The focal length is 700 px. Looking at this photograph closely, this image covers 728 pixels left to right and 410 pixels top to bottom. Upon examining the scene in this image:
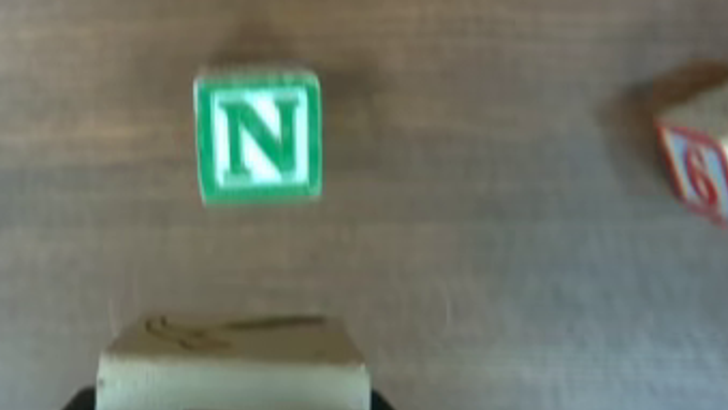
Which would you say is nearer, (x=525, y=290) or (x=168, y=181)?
(x=168, y=181)

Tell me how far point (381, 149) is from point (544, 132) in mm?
46

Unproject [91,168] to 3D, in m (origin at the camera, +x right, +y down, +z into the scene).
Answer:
(-0.078, -0.010, 0.190)

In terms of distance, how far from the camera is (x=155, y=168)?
0.193m

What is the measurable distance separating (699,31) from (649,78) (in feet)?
0.057

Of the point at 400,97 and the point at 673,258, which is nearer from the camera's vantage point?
the point at 400,97

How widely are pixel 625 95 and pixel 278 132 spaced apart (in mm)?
102

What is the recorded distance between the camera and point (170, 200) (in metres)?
0.197

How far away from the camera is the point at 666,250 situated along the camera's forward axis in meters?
0.225

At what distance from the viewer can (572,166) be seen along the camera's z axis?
0.212 m

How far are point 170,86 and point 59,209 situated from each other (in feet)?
0.163

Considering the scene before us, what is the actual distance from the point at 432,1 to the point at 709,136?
76mm

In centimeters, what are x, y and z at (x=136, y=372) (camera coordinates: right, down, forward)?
(-2.6, 1.9, 7.6)

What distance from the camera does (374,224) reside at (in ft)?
0.684

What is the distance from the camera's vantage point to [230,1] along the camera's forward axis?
18.2cm

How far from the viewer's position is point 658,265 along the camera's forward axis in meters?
0.227

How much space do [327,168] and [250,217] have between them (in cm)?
2.7

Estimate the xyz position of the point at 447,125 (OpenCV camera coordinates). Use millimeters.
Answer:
(22, -23, 202)

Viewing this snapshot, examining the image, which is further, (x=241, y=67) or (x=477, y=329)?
(x=477, y=329)

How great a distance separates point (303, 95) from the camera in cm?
16.2

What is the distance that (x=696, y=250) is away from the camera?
22.7 cm
